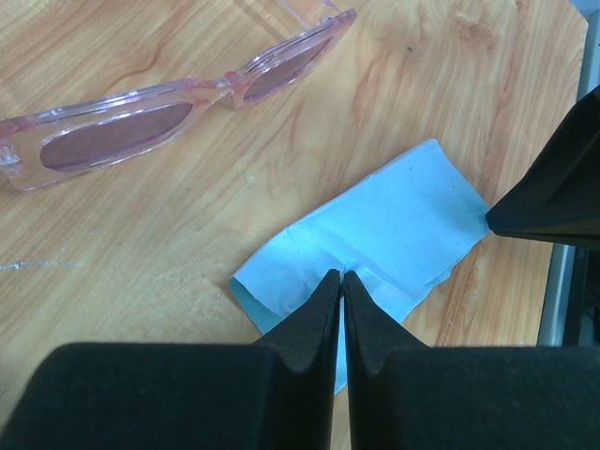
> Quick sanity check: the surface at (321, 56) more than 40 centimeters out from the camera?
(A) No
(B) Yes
A
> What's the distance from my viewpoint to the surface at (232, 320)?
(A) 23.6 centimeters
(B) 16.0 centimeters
B
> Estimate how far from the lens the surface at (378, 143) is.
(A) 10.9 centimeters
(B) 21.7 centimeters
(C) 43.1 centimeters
B
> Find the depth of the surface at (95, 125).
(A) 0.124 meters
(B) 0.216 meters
A
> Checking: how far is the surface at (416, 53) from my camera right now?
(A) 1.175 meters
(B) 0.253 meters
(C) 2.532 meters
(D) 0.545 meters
B
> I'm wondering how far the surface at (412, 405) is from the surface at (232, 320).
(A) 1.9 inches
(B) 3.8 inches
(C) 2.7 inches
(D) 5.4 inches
D
